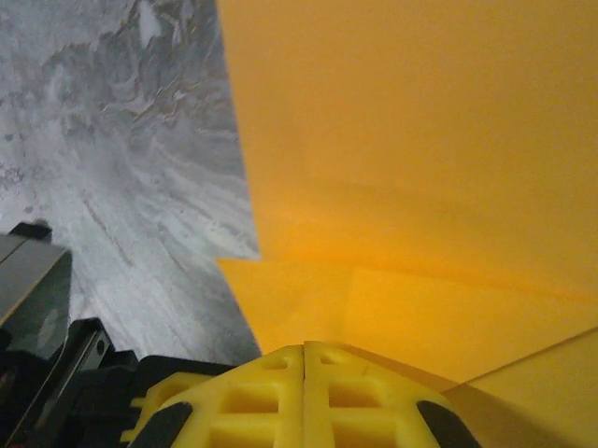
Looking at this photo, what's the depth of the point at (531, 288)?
0.068 m
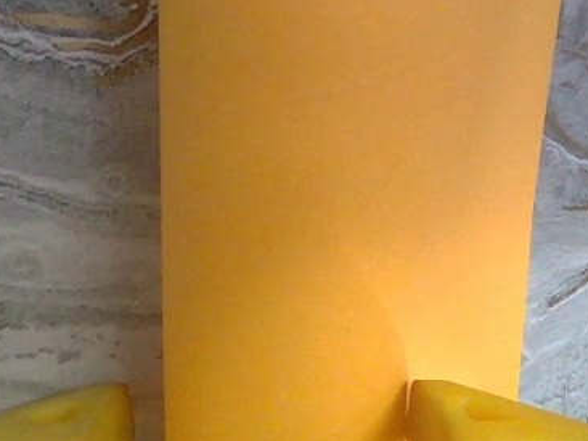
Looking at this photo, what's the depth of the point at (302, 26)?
0.081 m
